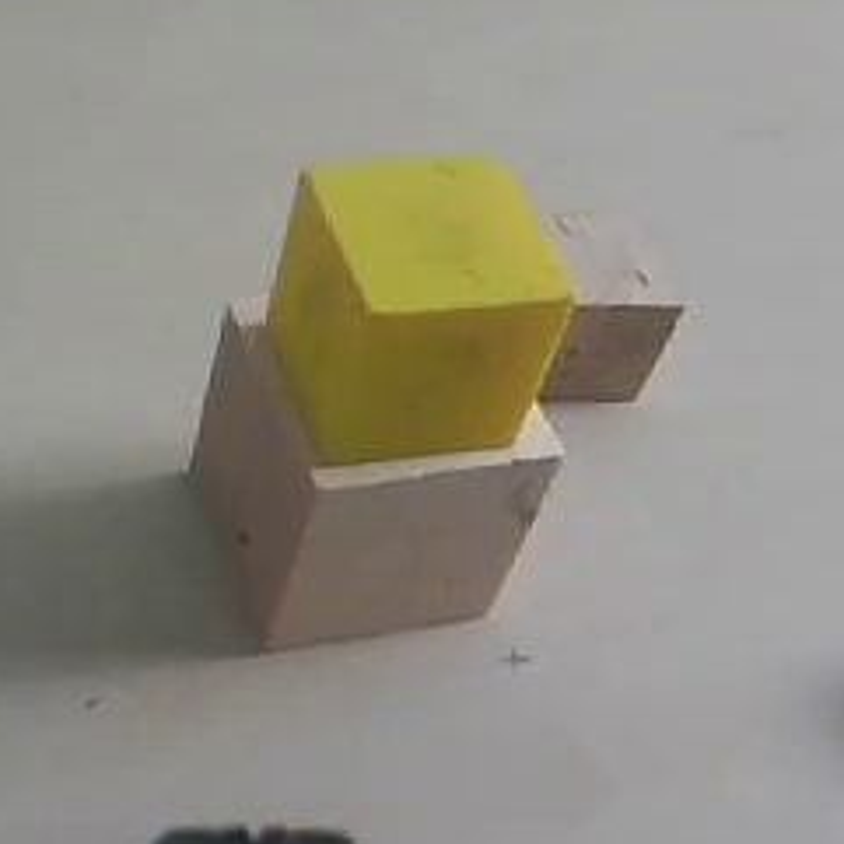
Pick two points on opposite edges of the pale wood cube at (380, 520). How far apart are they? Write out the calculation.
True size ≈ 10.7 cm
Endpoints: (194, 455), (508, 566)
Apparent size = √((508 - 194)² + (566 - 455)²) = 333 px
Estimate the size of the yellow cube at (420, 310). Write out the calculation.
True size ≈ 8.3 cm
Endpoints: (407, 158), (433, 455)
Apparent size = √((433 - 407)² + (455 - 158)²) = 298 px
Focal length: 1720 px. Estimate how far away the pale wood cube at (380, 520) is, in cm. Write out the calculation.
Distance from the camera = focal length · true size / apparent size = 1720 · 10.7 / 333 = 55.3 cm
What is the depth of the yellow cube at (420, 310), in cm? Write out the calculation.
Distance from the camera = focal length · true size / apparent size = 1720 · 8.3 / 298 = 47.9 cm
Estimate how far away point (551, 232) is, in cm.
61.9
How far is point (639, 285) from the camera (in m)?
0.611
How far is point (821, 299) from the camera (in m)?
0.704
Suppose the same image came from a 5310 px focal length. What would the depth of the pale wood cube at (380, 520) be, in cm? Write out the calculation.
Distance from the camera = focal length · true size / apparent size = 5310 · 10.7 / 333 = 170.6 cm
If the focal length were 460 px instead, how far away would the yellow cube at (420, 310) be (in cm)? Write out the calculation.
Distance from the camera = focal length · true size / apparent size = 460 · 8.3 / 298 = 12.8 cm
